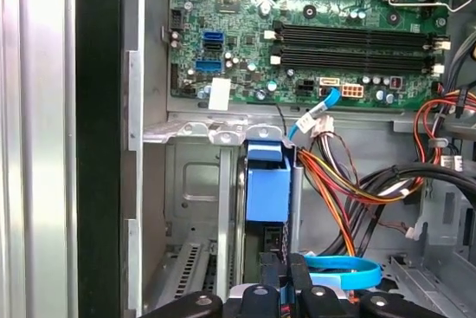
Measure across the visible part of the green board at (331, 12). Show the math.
Actual size ≈ 24.6 cm
Endpoints: (170, 7), (447, 16)
Apparent size = sqrt((447 - 170)^2 + (16 - 7)^2) = 277 px
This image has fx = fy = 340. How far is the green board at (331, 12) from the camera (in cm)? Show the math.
Depth = focal length * actual size / apparent size = 340 * 24.6 / 277 = 30.2 cm
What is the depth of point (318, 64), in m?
0.301
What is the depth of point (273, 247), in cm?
17.8
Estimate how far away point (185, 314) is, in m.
0.097
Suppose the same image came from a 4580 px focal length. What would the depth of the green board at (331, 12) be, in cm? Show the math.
Depth = focal length * actual size / apparent size = 4580 * 24.6 / 277 = 406.7 cm
